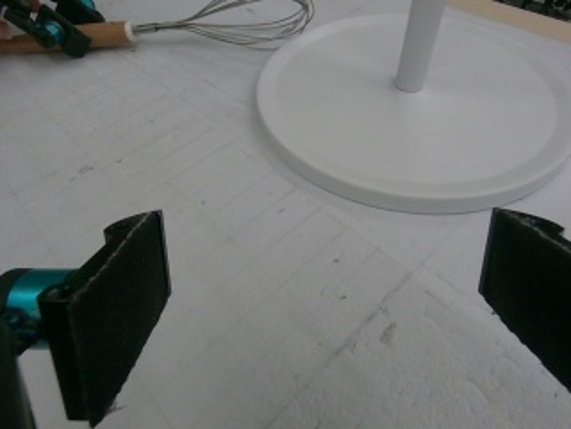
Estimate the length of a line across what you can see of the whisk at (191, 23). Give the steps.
Real size ≈ 18.6 cm
Endpoints: (91, 24), (307, 22)
Size in the image = √((307 - 91)² + (24 - 22)²) = 216 px
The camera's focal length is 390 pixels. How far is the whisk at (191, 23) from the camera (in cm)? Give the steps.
Depth = focal length × real size / size in the image = 390 × 18.6 / 216 = 33.6 cm
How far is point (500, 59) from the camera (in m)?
0.277
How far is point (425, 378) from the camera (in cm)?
15.1
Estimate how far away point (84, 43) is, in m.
0.319
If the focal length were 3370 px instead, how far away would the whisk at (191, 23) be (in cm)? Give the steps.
Depth = focal length × real size / size in the image = 3370 × 18.6 / 216 = 290.2 cm
